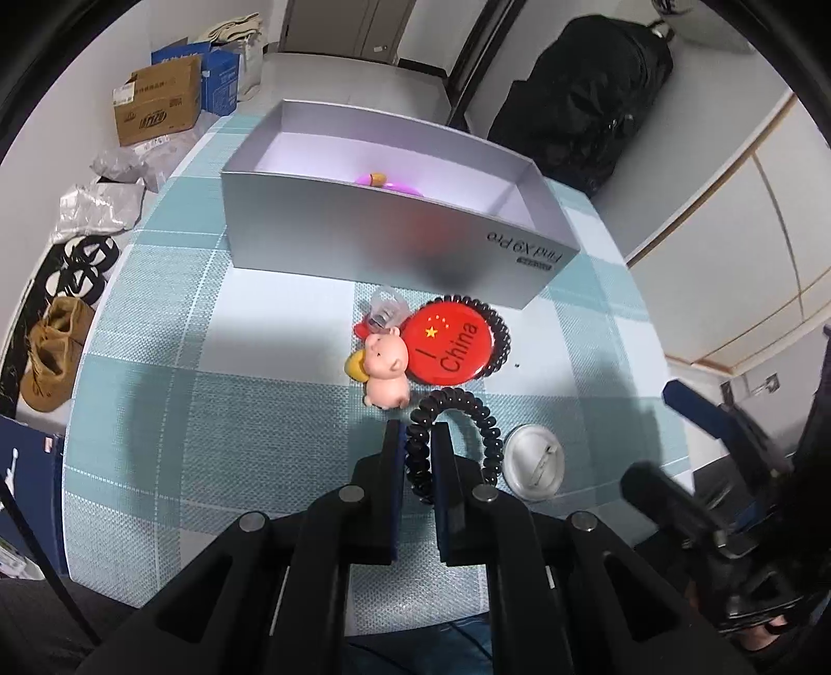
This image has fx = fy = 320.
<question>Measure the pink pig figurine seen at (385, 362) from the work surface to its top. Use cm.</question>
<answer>1.9 cm.</answer>
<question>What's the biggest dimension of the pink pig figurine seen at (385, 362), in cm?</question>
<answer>3.3 cm.</answer>
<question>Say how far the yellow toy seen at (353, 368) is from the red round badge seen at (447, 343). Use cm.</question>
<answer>4.4 cm.</answer>
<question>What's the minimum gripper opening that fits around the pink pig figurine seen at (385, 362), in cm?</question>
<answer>1.8 cm.</answer>
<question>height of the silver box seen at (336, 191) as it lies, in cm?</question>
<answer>6.1 cm.</answer>
